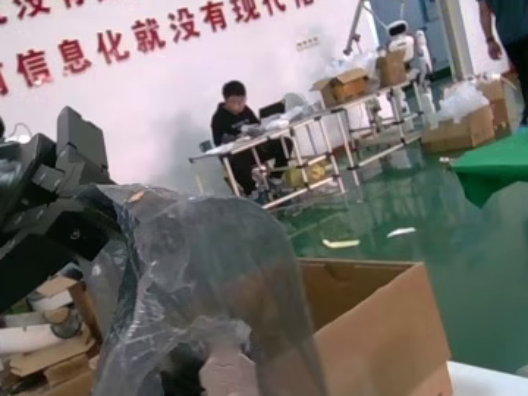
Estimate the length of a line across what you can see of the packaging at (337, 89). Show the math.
Physical span ≈ 39.3 cm
Edge pixels: (321, 95), (367, 79)
Span in pixels = √((367 − 321)² + (95 − 79)²) = 49 px
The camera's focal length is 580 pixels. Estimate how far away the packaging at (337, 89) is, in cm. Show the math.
Distance = focal length × physical span ÷ span in pixels = 580 × 39.3 ÷ 49 = 465.2 cm
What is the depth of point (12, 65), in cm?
474.8
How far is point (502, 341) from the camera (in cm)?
200.4
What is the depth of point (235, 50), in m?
5.46
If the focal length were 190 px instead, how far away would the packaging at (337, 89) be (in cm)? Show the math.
Distance = focal length × physical span ÷ span in pixels = 190 × 39.3 ÷ 49 = 152.4 cm
